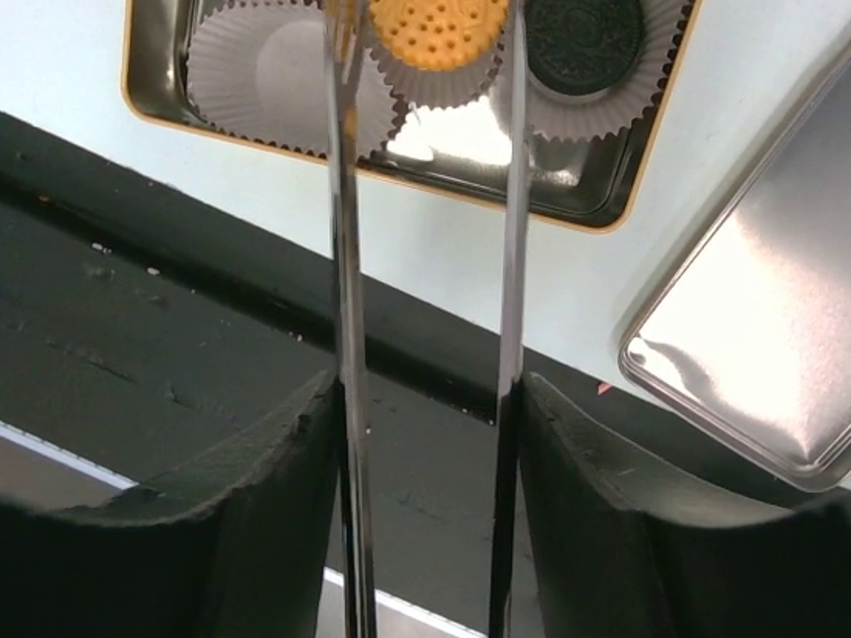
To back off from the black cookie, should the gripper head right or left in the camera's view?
left
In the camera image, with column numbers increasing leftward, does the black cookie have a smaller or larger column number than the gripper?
smaller
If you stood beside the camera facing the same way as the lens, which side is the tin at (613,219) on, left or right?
right
